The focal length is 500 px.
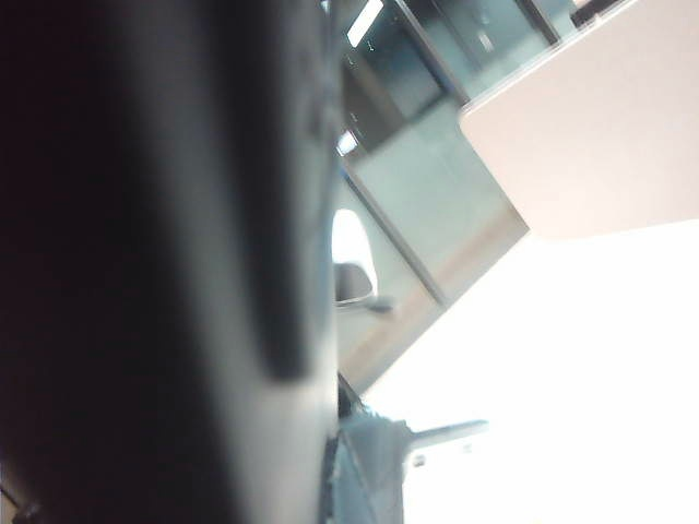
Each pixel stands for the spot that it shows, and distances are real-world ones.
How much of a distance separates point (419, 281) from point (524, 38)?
5.447 feet

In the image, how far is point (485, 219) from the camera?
3.144 m

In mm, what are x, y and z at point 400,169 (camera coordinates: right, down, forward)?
(268, -545, 2981)

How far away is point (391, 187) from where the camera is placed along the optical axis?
9.729 ft

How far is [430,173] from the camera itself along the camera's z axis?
3.043 m

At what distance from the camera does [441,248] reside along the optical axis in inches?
120.81

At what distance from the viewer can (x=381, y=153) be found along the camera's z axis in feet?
9.646

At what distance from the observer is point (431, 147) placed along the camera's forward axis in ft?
9.985

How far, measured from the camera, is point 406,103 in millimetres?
2987

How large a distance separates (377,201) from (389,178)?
0.158 metres

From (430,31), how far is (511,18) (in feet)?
1.807

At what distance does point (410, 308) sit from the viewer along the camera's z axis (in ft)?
9.913

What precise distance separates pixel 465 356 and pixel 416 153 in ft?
7.658

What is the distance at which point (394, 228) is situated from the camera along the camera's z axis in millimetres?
2971

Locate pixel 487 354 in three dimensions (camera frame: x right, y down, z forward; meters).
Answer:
(0.209, 0.149, 0.787)

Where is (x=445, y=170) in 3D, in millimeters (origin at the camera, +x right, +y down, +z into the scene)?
(552, -554, 3070)

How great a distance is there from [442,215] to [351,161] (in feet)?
2.190

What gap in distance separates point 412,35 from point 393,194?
952 mm
